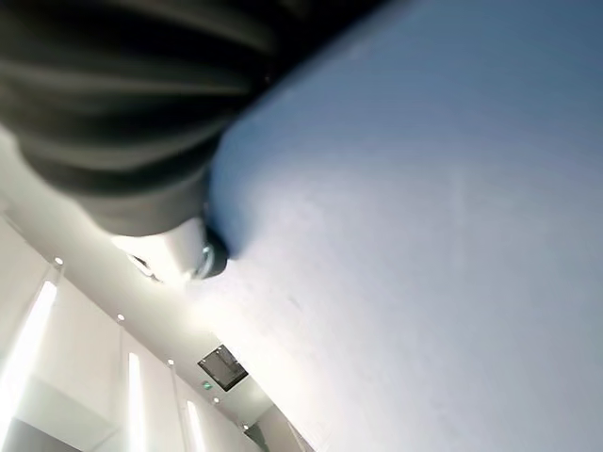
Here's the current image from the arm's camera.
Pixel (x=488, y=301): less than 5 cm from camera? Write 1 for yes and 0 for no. 0
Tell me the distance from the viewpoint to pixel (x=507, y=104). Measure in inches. Its depth is about 2.5 in.
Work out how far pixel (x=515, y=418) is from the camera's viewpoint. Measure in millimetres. Around 99 mm.
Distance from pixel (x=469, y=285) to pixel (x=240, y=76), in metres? That's roughly 0.087 m.
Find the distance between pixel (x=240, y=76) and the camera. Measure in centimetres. Somewhere near 7.9 cm.
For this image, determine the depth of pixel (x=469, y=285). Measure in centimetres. Pixel (x=469, y=285) sits about 8.8 cm away.
